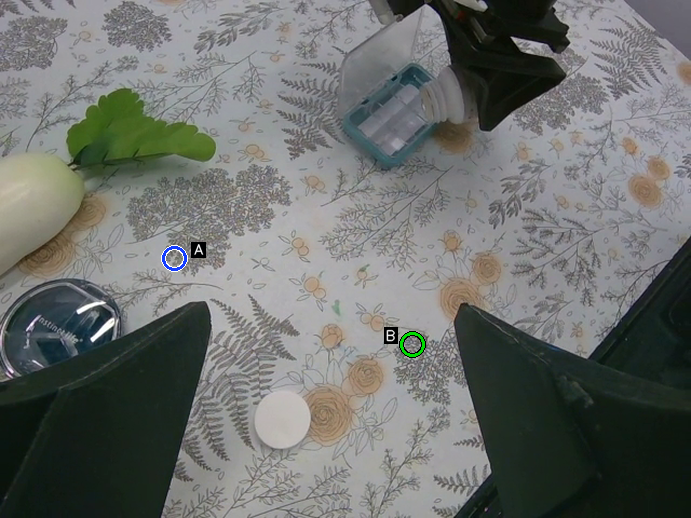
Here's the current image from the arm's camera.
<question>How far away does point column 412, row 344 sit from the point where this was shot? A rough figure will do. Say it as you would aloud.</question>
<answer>three hundred thirty-seven millimetres</answer>
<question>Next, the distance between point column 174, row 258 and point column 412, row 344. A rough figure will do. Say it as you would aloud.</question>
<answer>one hundred ninety-eight millimetres</answer>
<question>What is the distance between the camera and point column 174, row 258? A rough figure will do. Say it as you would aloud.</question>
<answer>three hundred twenty-five millimetres</answer>
